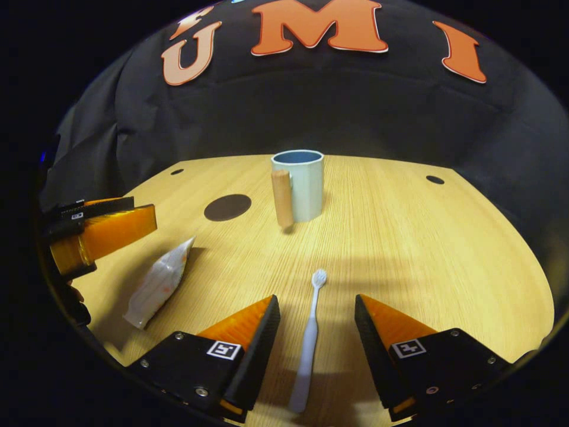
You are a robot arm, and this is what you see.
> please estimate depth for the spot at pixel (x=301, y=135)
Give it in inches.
It's roughly 20.2 in from the lens.
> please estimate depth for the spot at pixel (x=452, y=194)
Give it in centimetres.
Somewhere near 29.3 cm.
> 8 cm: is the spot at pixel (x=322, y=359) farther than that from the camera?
yes
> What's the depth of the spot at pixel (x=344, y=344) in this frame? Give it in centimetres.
12.4 cm from the camera.
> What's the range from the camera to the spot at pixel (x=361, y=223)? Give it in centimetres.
Looks like 25.9 cm.
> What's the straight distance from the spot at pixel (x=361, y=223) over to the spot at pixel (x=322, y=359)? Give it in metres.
Around 0.209 m, point to point.
